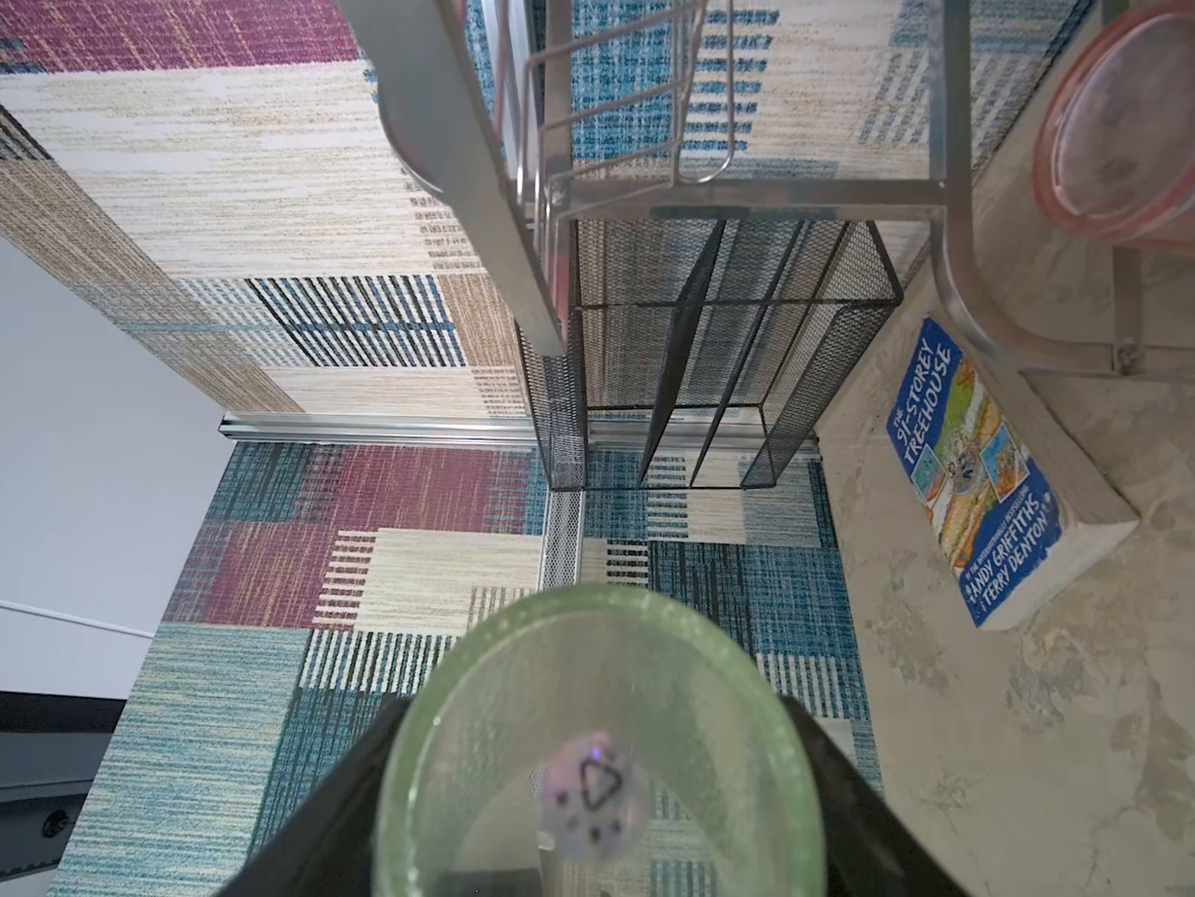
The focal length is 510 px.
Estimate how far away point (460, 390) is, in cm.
75.1
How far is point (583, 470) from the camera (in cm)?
63.6
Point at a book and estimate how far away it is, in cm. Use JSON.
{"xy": [1025, 509], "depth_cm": 32.1}
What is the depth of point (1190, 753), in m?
0.256
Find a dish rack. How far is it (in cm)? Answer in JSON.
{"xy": [496, 163], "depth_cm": 8.9}
